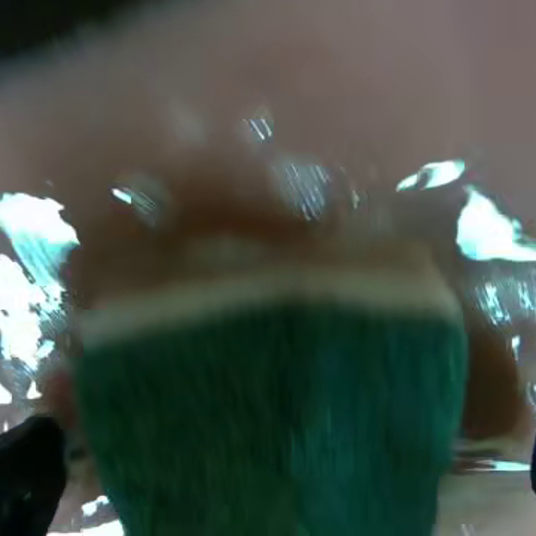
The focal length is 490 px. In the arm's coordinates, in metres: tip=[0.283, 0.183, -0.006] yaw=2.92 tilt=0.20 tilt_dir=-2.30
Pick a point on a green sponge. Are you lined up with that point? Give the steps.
Green sponge: at (274, 402)
Where the gripper would land: (294, 440)
Offset right in the image ≈ -0.005 m
Offset up in the image ≈ 0.016 m
Image right, in the arm's axes = (cos(yaw), sin(yaw)) = (cos(2.92), sin(2.92)) = (-0.976, 0.220)
Image up, in the arm's axes = (-sin(yaw), cos(yaw)) = (-0.220, -0.976)
Move = offset right * image right + offset up * image up = -0.005 * (-0.976, 0.220) + 0.016 * (-0.220, -0.976) = (0.001, -0.017) m
Goal = tip + move = (0.283, 0.183) + (0.001, -0.017) = (0.284, 0.166) m
Distance to move = sqrt(0.001^2 + (-0.017)^2) = 0.017 m
Lined up (within 0.02 m)? 0.017 < 0.02, so yes
